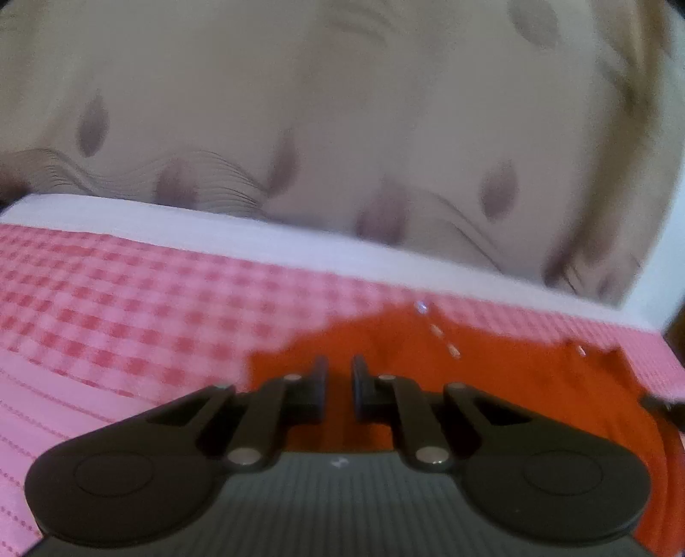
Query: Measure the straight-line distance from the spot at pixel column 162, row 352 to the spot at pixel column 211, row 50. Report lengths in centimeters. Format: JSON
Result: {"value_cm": 28.0}
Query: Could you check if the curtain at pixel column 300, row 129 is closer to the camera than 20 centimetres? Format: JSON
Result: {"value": false}
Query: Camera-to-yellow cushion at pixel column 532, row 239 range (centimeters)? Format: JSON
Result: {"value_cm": null}
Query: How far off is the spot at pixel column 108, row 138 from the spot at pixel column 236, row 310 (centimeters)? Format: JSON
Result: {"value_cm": 27.5}
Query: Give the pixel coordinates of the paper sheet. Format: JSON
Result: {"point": null}
